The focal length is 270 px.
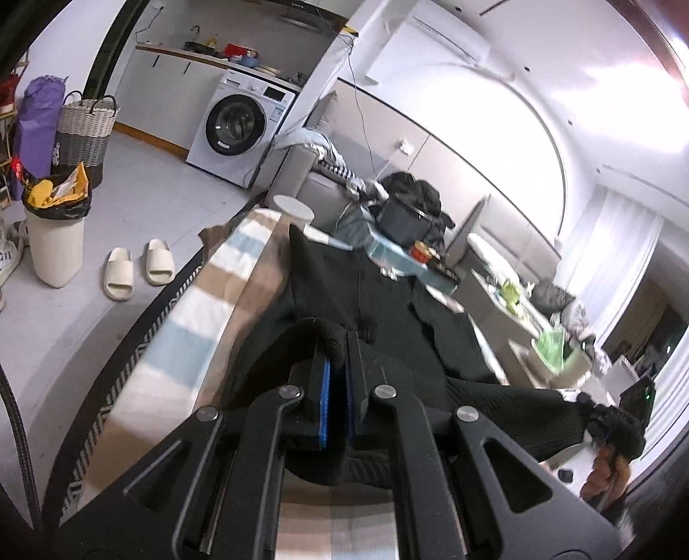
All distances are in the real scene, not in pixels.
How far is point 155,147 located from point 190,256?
6.060 feet

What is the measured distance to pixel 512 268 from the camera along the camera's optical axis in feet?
10.09

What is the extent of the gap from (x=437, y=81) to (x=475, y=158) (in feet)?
3.25

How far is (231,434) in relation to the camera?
0.203 ft

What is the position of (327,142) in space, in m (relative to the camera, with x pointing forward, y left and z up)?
(1.942, 0.072, 1.035)

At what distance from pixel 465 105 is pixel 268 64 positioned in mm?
2182

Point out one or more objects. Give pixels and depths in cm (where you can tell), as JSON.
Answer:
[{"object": "black knit sweater", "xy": [388, 310], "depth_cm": 55.6}, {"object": "bin", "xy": [56, 233]}, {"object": "washing machine", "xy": [241, 125], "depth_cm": 194.9}, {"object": "dark pot", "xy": [405, 216], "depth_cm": 144.1}]

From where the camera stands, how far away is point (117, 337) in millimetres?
629

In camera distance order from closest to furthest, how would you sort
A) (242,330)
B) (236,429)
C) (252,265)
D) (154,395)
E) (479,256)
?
(236,429)
(154,395)
(242,330)
(252,265)
(479,256)

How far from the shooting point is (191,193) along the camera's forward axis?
1684 mm

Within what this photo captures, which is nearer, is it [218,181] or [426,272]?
[426,272]

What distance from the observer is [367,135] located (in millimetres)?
2418

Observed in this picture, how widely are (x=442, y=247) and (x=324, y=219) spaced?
925 mm

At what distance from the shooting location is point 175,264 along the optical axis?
106.8 cm

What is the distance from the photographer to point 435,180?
266.2cm

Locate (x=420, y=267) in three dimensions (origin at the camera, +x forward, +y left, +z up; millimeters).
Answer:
(1429, -466, 32)

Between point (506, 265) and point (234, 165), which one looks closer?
point (234, 165)

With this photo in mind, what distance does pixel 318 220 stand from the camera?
6.699 feet
